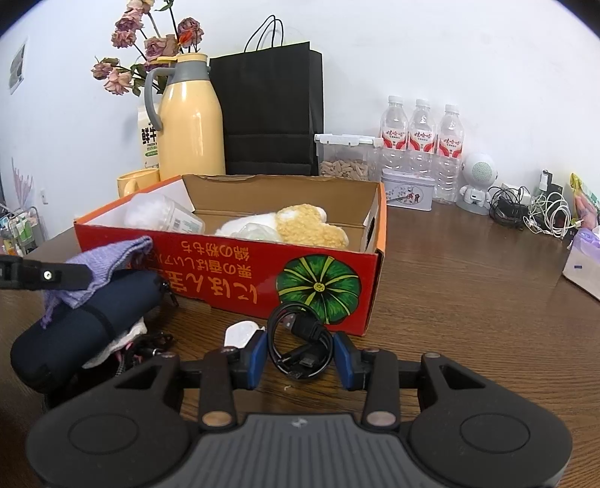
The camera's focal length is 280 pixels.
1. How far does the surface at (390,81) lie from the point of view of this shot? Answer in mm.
The surface at (390,81) sits about 493 mm away.
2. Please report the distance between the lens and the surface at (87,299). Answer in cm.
Around 14.7 cm.
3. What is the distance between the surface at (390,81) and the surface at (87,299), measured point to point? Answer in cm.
Close to 65.7 cm.
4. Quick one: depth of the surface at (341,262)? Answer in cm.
17.4 cm, roughly.
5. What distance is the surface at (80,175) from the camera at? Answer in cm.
About 89.3 cm.
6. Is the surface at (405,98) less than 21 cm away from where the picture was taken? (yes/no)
no
